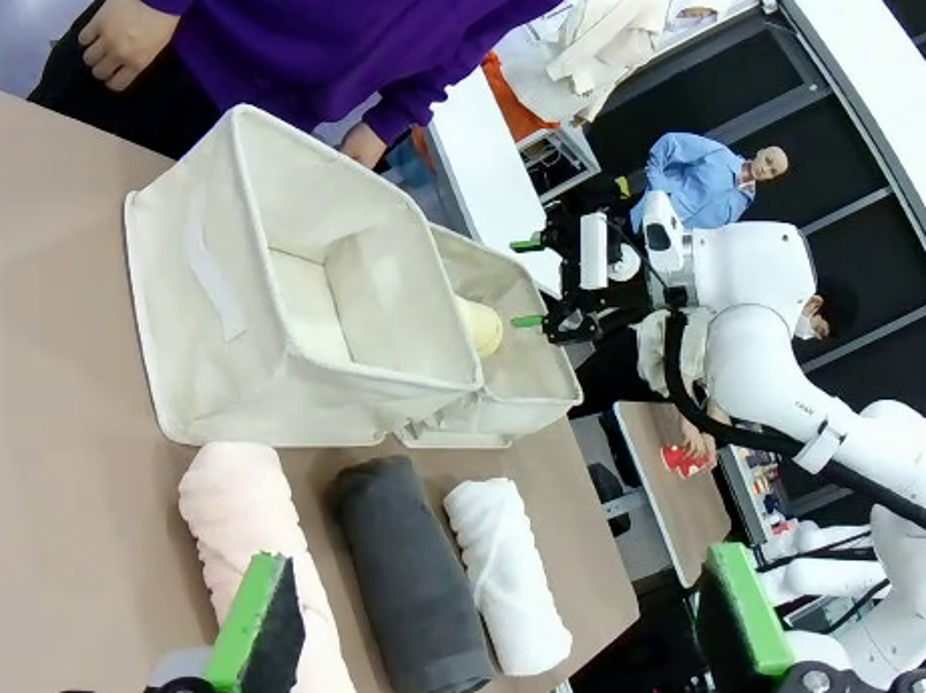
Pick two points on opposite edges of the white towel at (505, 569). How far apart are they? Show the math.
Physical size ≈ 20.8 cm
Opposite edges: (474, 483), (543, 672)
Size in the image = √((543 - 474)² + (672 - 483)²) = 201 px
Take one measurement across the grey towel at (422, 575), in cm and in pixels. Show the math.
Physical size ≈ 8.4 cm
Opposite edges: (362, 596), (458, 564)
Size in the image = √((458 - 362)² + (596 - 564)²) = 101 px
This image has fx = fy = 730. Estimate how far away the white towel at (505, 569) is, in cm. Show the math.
Depth = focal length · physical size / size in the image = 730 · 20.8 / 201 = 75.5 cm
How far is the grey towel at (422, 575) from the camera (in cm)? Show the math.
Depth = focal length · physical size / size in the image = 730 · 8.4 / 101 = 60.7 cm
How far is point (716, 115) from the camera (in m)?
4.30
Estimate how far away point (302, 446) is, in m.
0.61
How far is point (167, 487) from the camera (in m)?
0.47
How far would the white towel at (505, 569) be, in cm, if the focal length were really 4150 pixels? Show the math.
Depth = focal length · physical size / size in the image = 4150 · 20.8 / 201 = 429.5 cm
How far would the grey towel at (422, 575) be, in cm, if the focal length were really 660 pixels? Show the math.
Depth = focal length · physical size / size in the image = 660 · 8.4 / 101 = 54.9 cm
